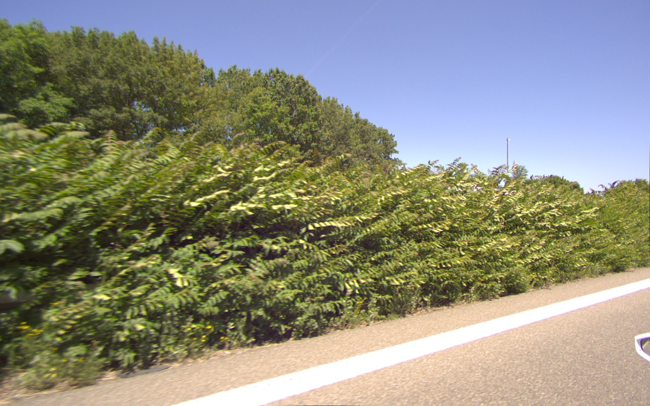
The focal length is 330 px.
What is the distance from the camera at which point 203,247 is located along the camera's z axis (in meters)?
3.99

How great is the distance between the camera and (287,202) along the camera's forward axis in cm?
417

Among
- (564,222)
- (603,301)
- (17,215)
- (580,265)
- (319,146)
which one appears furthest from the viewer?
(319,146)

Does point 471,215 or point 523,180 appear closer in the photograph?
point 471,215

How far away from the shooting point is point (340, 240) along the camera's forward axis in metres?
4.93

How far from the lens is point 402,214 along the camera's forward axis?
208 inches

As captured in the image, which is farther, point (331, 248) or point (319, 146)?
point (319, 146)

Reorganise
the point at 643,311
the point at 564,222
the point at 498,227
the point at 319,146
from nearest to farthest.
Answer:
the point at 643,311
the point at 498,227
the point at 564,222
the point at 319,146

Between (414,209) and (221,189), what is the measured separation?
2973 mm

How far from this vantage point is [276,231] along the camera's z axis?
435cm

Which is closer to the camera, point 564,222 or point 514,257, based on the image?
point 514,257

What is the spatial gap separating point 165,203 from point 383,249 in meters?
3.00

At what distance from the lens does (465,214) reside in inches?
232

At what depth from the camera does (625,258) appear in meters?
9.03

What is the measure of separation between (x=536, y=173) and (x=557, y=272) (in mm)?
2872

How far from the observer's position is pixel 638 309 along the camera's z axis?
201 inches

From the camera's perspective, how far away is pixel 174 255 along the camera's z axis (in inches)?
138

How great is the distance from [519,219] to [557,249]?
0.90m

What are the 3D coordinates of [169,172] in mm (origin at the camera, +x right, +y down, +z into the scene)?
(-1786, -359, 3764)

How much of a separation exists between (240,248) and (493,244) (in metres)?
4.22

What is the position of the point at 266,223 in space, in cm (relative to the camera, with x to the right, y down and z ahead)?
(-78, 22, 429)

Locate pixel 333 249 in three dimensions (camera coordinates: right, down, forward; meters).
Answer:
(0.08, 0.52, 4.10)

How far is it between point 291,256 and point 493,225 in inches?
169
